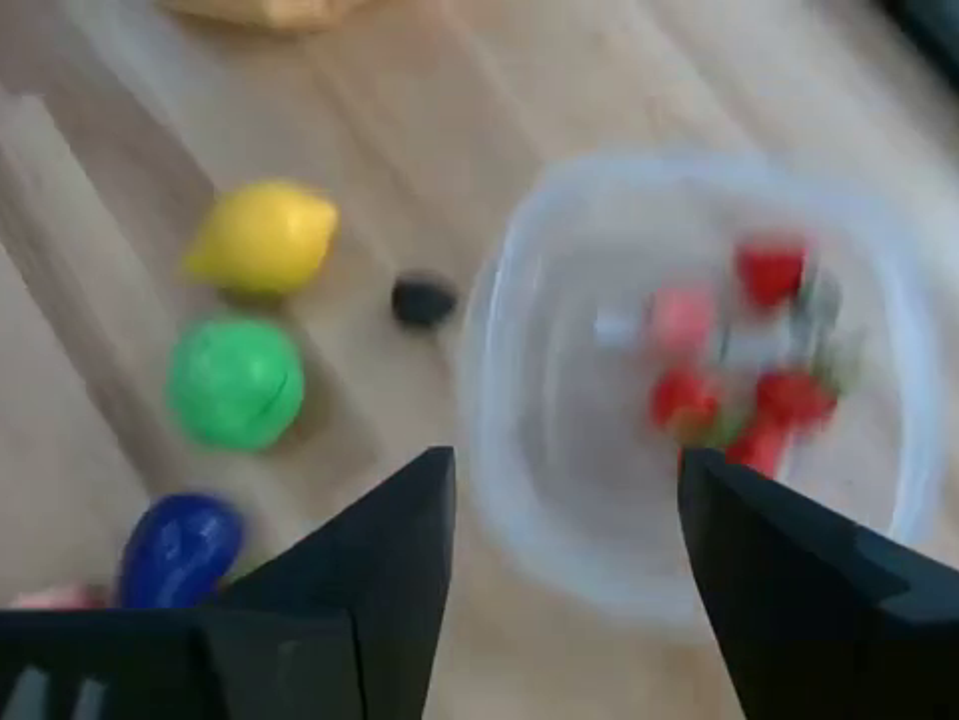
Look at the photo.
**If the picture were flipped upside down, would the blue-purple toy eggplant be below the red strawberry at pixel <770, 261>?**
No.

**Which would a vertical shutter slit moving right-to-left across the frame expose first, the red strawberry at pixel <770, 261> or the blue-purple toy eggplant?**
The red strawberry.

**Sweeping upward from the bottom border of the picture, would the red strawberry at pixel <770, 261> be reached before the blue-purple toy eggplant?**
No.

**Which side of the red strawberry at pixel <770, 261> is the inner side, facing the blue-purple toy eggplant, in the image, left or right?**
Left.

